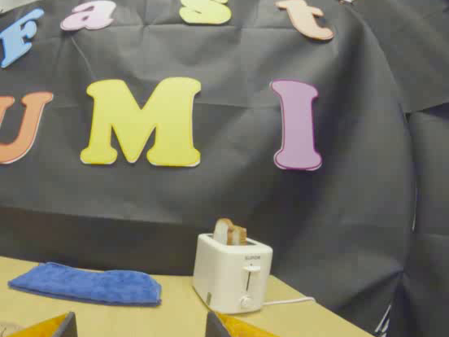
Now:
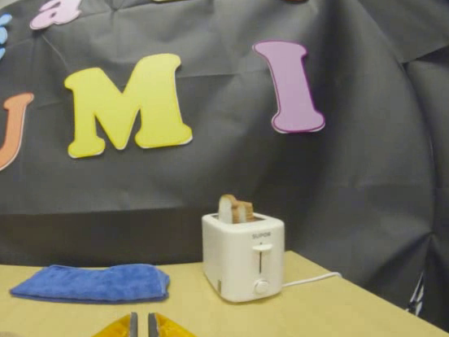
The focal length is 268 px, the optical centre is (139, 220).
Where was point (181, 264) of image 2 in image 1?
[171, 276]
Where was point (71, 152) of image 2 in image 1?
[83, 158]
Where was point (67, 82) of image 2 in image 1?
[89, 89]
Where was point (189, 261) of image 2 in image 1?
[178, 274]
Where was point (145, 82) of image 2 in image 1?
[164, 102]
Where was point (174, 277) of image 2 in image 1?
[164, 287]
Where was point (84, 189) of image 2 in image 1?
[89, 194]
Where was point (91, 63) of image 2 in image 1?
[115, 74]
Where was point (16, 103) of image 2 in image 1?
[35, 100]
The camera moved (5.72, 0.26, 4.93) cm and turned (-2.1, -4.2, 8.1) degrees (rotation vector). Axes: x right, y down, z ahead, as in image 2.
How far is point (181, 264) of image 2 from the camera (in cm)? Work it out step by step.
Same point in image 1: (171, 276)
Lens distortion: too large to triangulate
Depth by eye: about 76.8 cm
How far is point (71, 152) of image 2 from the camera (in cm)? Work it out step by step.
Same point in image 1: (83, 158)
Lens distortion: too large to triangulate
Depth by eye: about 79.4 cm
